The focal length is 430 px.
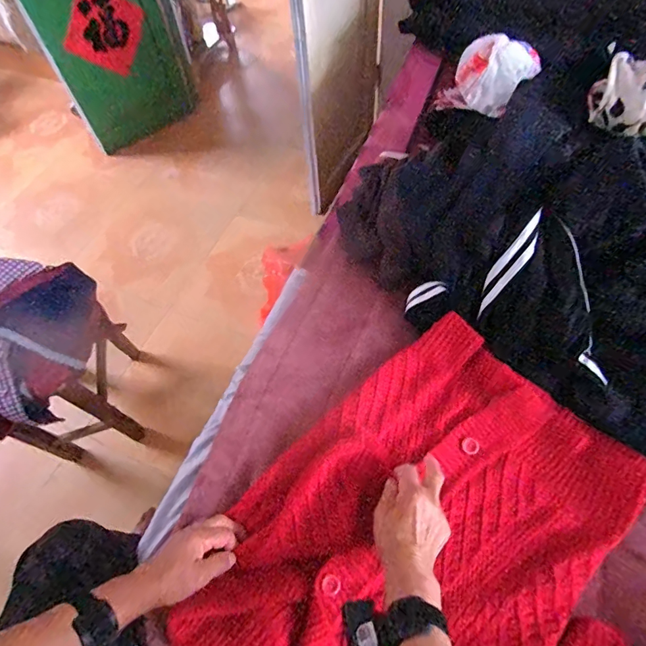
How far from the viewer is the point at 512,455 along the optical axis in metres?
0.60

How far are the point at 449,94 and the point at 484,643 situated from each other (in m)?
1.15

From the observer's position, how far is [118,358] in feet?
4.32

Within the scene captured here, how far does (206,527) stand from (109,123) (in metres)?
2.19

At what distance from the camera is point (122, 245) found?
1789 millimetres

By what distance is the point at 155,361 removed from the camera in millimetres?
1378

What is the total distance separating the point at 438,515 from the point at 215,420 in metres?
0.35

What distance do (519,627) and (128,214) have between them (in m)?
1.95

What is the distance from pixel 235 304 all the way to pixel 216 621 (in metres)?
1.26

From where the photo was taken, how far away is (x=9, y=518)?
120.7 centimetres

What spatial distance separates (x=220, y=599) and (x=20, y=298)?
2.563ft

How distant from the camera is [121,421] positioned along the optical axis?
121.7 cm

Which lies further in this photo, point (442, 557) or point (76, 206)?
point (76, 206)

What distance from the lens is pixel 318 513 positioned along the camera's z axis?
561 mm

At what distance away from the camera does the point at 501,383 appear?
0.64m

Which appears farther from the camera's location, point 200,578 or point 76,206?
point 76,206

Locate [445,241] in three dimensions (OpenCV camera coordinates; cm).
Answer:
(20.3, -13.6, 71.3)

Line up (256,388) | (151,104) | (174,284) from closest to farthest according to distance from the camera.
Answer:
1. (256,388)
2. (174,284)
3. (151,104)

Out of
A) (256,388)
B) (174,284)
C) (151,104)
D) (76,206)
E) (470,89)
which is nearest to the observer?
(256,388)

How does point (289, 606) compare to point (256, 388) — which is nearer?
point (289, 606)

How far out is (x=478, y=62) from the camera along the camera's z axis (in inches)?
41.32

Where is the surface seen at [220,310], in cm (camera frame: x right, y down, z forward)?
(-39.9, -5.0, 165.8)

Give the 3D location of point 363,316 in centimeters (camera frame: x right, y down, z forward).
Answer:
(7.0, -1.1, 74.1)
